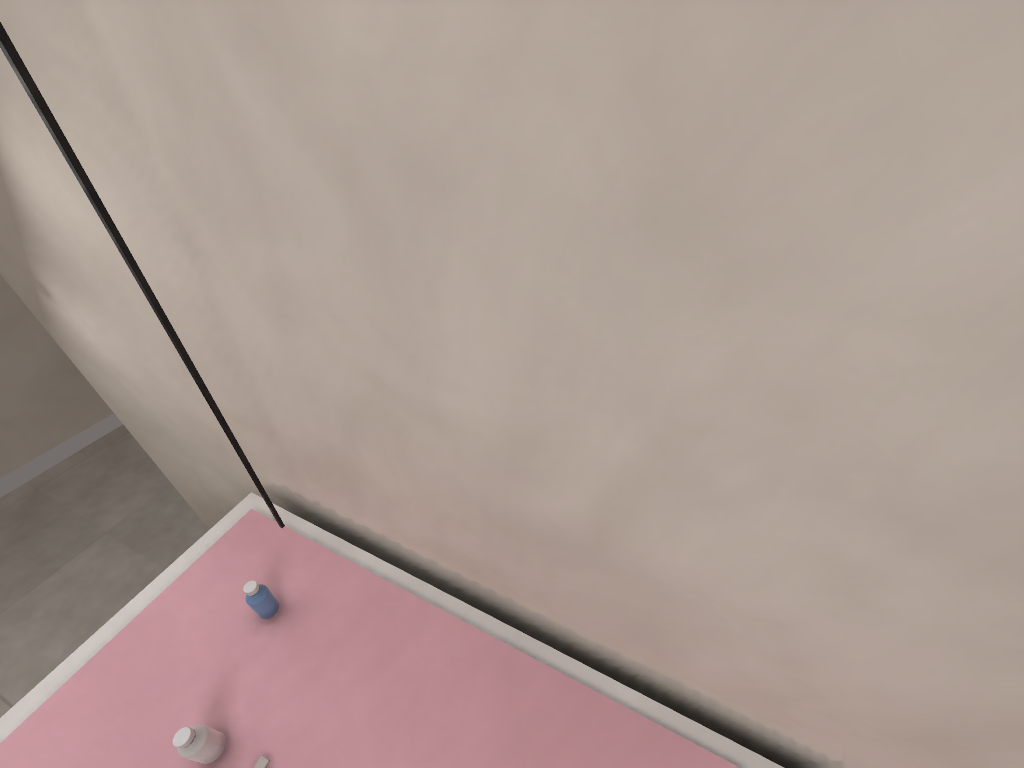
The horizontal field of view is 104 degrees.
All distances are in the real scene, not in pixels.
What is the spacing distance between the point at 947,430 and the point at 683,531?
319mm

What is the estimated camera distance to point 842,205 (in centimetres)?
30.2

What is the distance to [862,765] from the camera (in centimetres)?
77.9

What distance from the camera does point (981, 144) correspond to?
25.7 centimetres

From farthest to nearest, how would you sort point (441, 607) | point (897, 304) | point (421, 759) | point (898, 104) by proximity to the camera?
point (441, 607) > point (421, 759) > point (897, 304) > point (898, 104)

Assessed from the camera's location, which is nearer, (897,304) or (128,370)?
(897,304)

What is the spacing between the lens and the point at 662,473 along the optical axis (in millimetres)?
537

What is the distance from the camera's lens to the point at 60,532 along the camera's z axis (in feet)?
6.885

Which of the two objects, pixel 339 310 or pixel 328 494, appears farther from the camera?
pixel 328 494

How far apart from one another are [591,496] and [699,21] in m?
0.553

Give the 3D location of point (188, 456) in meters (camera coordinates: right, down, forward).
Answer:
(-1.121, 0.251, 1.383)

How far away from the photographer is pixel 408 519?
955 mm

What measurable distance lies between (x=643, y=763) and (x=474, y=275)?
3.228 feet

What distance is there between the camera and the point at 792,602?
0.584 meters

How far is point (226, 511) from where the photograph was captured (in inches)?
64.03

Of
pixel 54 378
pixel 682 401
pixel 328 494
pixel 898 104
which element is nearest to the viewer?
pixel 898 104

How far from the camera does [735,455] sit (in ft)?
1.552

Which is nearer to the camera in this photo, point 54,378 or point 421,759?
point 421,759

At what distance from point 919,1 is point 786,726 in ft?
3.704

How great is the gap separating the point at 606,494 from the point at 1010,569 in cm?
42.5

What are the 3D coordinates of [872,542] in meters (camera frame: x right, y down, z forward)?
(0.422, 0.186, 0.468)

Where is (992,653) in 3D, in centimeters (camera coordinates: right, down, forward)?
(59.3, 33.3, 49.3)

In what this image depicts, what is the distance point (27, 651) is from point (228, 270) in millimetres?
2348
